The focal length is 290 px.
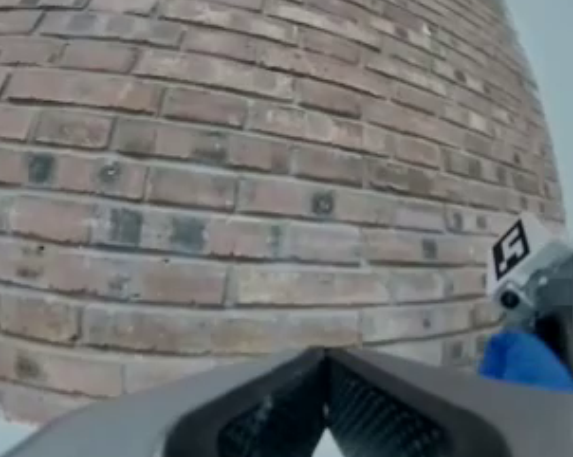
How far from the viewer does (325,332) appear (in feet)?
1.228

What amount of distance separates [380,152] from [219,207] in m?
0.268

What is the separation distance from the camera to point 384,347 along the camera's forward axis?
394 millimetres

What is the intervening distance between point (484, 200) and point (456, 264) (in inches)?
6.46

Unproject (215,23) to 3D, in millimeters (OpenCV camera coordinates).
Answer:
(-117, -319, 382)

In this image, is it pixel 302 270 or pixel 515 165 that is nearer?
pixel 302 270

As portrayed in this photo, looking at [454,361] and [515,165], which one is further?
[515,165]

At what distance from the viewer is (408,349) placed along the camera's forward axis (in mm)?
406

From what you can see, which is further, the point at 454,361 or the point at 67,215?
the point at 454,361

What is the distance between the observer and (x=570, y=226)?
0.596 metres

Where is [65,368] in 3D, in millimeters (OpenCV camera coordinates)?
(-262, 168, 280)

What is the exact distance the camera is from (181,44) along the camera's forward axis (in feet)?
1.193

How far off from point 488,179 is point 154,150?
0.617m

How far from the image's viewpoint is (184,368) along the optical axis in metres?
0.320

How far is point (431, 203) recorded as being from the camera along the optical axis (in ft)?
1.492

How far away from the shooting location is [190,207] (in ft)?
1.135

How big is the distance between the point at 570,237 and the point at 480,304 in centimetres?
47.1

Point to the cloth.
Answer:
[526, 357]
